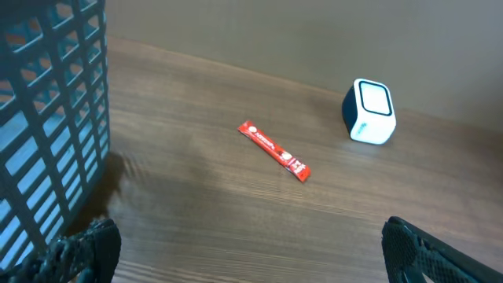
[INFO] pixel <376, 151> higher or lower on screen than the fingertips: Higher.
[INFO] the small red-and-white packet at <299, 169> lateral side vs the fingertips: Right.
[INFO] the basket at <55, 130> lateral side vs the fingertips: Left.
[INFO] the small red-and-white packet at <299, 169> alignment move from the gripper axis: 8.1 centimetres right and 16.1 centimetres down.
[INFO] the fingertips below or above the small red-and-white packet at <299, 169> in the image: Below.
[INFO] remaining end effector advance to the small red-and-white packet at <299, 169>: 30.0 centimetres.
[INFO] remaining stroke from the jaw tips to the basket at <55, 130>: 10.9 centimetres.
